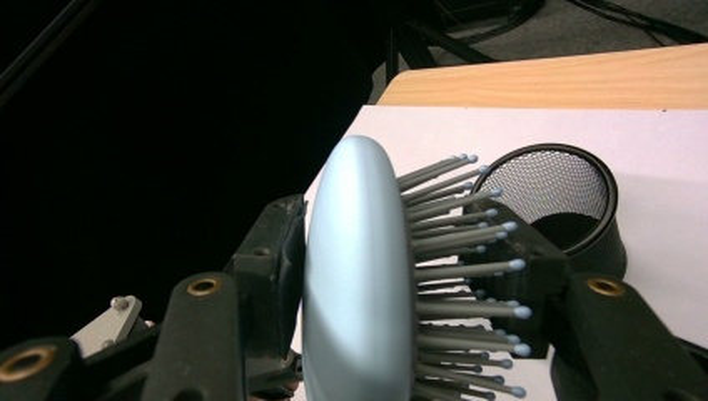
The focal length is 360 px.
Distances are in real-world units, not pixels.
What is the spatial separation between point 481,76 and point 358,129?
20.0 centimetres

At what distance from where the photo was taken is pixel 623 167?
308 mm

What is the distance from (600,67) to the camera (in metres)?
0.401

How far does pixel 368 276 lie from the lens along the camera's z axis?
2.55 inches

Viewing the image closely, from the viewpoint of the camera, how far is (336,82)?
147.9cm

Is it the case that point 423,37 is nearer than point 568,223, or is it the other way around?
point 568,223

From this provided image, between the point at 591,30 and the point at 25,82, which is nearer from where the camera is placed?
the point at 25,82

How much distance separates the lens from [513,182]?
10.94 inches

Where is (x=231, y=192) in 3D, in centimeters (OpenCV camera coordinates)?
(-40.6, -2.2, 120.8)

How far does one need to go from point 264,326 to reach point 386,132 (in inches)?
19.18

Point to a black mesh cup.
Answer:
(556, 204)

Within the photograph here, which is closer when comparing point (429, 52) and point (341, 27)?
point (341, 27)

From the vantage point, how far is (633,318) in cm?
6.1

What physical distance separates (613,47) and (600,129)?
1115 mm

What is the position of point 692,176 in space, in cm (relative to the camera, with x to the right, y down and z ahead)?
(25.8, -1.8, 27.5)

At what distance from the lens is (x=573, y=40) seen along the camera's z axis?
1281mm

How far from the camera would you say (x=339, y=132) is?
5.078 ft
